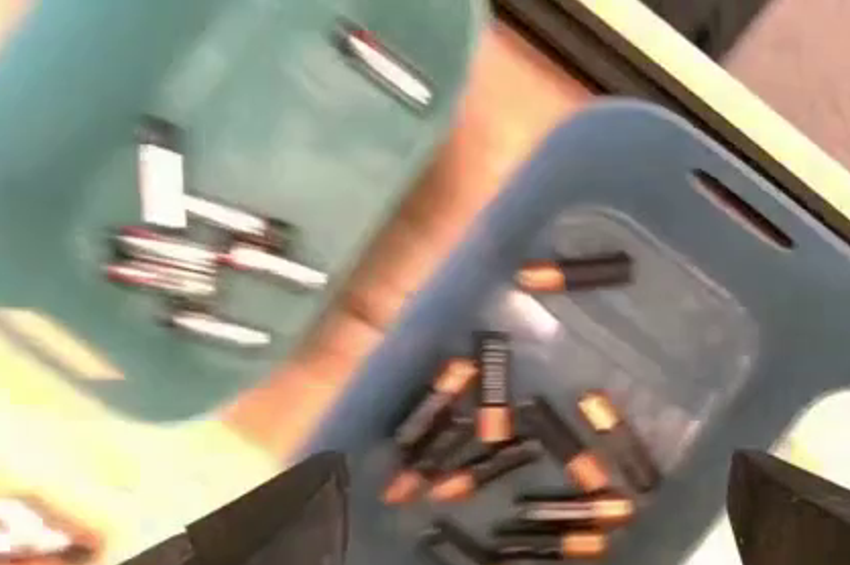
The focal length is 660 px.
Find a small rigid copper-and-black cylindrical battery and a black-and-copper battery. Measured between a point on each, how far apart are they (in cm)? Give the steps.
Small rigid copper-and-black cylindrical battery: pixel (584, 468), depth ≈ 28.7 cm
Black-and-copper battery: pixel (598, 271), depth ≈ 28.7 cm
Gap in the image plane ≈ 8.6 cm
Depth gap = 28.7 - 28.7 = 0.0 cm
Total distance = √(gap in the image plane² + depth gap²) = √(8.6² + 0.0²) = 8.6 cm
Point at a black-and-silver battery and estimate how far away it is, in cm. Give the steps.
Pixel: (161, 161)
Edge pixels: (158, 118), (164, 227)
Apparent span = √((164 - 158)² + (227 - 118)²) = 109 px
Physical span ≈ 5.0 cm
Distance from the camera = focal length × physical span / apparent span = 660 × 5.0 / 109 = 30.3 cm
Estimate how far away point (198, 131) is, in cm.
29.9
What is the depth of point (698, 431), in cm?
29.0
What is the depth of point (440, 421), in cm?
28.7
